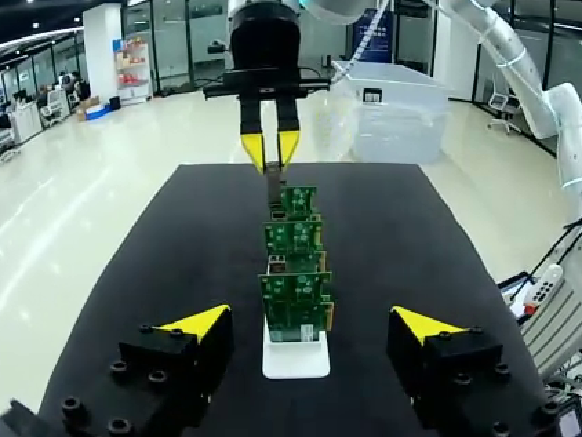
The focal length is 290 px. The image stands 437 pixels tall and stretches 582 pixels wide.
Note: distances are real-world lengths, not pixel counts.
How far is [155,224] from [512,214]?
99.24 inches

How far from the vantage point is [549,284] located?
47.8 centimetres

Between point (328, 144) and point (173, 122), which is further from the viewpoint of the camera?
point (173, 122)

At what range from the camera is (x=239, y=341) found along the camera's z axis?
1.169ft

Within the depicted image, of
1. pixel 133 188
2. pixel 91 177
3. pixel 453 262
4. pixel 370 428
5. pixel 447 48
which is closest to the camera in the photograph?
pixel 370 428

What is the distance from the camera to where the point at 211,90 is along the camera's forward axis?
284 millimetres

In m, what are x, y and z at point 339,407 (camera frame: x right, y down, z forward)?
(0.050, 0.215, 0.275)

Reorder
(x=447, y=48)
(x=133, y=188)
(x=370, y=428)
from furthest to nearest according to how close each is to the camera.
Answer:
(x=447, y=48) > (x=133, y=188) > (x=370, y=428)

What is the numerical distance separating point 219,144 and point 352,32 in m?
3.446

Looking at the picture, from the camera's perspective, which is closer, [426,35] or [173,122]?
[173,122]

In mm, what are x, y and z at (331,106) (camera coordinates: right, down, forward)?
(462, -1308, 3204)

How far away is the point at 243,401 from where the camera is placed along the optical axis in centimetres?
28.5

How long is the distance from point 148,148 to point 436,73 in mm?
5129

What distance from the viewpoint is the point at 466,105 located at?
202.76 inches

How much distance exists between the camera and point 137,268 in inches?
18.19

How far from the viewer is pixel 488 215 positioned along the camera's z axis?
1918 mm

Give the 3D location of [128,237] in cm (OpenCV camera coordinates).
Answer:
(-33.4, 4.3, 53.0)

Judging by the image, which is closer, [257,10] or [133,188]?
[257,10]

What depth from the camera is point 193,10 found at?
14.645 feet

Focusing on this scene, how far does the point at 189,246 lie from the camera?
514 mm

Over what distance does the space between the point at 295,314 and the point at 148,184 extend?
98.91 inches

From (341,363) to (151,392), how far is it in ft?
1.028

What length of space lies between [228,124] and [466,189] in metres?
2.898
